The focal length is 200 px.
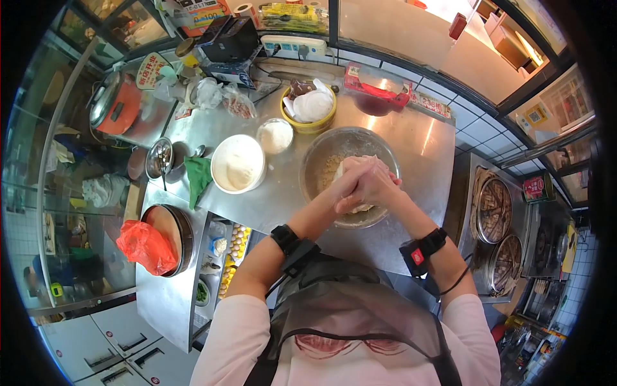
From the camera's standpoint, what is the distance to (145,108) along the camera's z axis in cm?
74.1

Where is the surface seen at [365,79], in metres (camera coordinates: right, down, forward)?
(0.204, -0.359, 0.550)

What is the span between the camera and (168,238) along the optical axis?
0.626 meters

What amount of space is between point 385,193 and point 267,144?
0.423 metres

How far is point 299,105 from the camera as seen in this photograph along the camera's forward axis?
56.0cm

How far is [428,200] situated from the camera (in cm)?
55.2

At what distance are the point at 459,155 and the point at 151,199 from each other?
1485 mm

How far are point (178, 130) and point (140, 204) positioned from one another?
0.416 metres

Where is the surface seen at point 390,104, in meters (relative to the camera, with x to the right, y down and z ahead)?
(0.306, -0.296, 0.597)

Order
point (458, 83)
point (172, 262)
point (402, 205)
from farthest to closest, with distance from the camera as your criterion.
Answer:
point (172, 262), point (458, 83), point (402, 205)

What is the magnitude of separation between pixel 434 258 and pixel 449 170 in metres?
0.414

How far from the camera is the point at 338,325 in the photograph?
0.172 m

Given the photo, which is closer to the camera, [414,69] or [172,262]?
[414,69]

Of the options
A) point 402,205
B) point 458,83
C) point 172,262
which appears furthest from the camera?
point 172,262

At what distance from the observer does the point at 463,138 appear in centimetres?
65.4

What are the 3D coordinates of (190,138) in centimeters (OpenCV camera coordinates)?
(-45.6, -20.7, 69.1)

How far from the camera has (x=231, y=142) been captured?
0.578 m

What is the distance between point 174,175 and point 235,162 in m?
0.329

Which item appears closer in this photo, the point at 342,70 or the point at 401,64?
the point at 401,64

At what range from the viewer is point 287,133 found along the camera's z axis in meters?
0.593

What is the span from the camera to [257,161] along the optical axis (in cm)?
62.5

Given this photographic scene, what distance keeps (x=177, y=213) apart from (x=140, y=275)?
49.3cm
